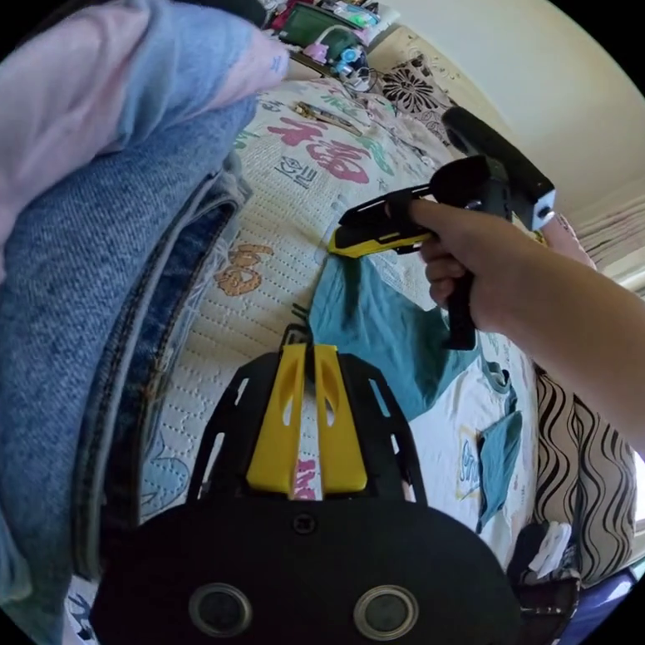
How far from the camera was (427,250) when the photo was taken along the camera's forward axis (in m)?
0.17

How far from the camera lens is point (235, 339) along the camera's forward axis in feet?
0.51

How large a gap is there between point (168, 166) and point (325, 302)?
166mm

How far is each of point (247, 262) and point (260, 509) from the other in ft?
0.56

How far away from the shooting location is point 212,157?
6.5 centimetres

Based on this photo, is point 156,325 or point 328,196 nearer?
point 156,325

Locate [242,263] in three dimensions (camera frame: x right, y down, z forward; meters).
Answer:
(-0.064, -0.048, 0.178)

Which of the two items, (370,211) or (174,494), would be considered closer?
(174,494)

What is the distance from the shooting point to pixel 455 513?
217 mm

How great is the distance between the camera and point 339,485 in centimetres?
5.7

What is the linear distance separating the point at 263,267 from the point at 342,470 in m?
0.16

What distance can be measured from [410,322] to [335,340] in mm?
117

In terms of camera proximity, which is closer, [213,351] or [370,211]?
[213,351]

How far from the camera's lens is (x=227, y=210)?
10.8 centimetres

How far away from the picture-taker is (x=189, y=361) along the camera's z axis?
0.13 metres

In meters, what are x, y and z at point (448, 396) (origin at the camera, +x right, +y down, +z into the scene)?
(0.165, 0.093, 0.271)

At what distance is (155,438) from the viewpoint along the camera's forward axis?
108 mm

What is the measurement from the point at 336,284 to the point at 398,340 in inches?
3.57

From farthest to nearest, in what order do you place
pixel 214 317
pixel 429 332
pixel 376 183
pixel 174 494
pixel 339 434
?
pixel 376 183 > pixel 429 332 > pixel 214 317 > pixel 174 494 > pixel 339 434

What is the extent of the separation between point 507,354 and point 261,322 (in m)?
0.64

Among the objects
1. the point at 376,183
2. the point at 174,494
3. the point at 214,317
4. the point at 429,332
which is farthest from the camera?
the point at 376,183

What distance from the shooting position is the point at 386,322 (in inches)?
9.63

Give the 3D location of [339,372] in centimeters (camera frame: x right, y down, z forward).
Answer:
(0.8, 2.2, 10.0)
